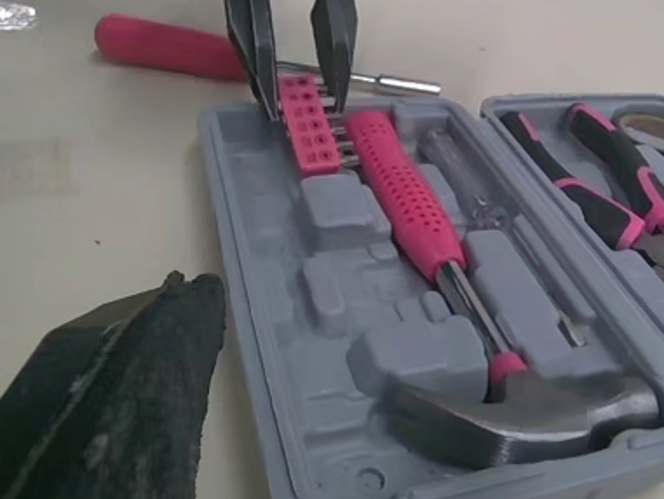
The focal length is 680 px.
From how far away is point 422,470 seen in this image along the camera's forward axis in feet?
0.59

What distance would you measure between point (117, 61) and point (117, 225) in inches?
5.42

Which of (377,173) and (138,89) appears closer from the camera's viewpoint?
(377,173)

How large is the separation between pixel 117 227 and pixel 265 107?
0.247 feet

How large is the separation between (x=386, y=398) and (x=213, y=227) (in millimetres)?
104

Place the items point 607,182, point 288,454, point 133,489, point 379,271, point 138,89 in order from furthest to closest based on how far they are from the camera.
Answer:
point 138,89 → point 607,182 → point 379,271 → point 288,454 → point 133,489

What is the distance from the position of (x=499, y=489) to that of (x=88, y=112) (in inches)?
9.69

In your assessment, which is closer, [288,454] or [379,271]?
[288,454]

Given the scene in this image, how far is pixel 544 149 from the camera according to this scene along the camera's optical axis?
299mm

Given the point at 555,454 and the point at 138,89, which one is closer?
the point at 555,454

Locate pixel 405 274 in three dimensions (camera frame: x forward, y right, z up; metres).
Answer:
(0.238, 0.026, -0.009)

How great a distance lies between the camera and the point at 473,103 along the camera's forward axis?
36.0 centimetres

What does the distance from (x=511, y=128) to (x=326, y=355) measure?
0.540 ft

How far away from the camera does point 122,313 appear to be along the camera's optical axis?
0.260 ft

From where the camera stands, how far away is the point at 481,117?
0.32 metres

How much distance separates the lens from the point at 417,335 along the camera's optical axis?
204 mm

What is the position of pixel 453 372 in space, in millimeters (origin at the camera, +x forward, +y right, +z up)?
(195, 35, -35)

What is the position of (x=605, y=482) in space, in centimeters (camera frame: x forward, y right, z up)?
(16.7, 6.9, -5.9)

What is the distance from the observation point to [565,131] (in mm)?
318

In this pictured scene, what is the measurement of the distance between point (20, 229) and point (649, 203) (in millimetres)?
236

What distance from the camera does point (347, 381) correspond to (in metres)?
0.20

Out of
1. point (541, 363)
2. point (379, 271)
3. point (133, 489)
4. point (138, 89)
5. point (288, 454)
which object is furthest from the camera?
point (138, 89)

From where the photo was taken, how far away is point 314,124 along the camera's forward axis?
0.28m
